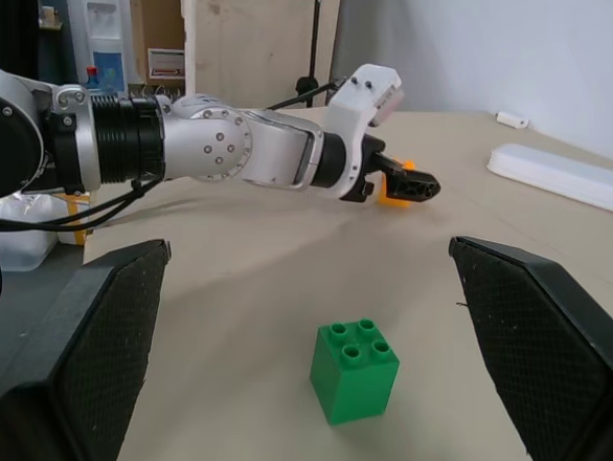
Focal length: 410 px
1. Would you say point column 389, row 321 sits under 20 centimetres away from the camera? (Y/N)
N
2. I need to know: is point column 177, row 292 nearer the camera than point column 540, row 372 is? (Y/N)
N
3. Depth of point column 304, row 177 from the viewer? A rough figure will do. Write numbers in words.
thirty-four centimetres
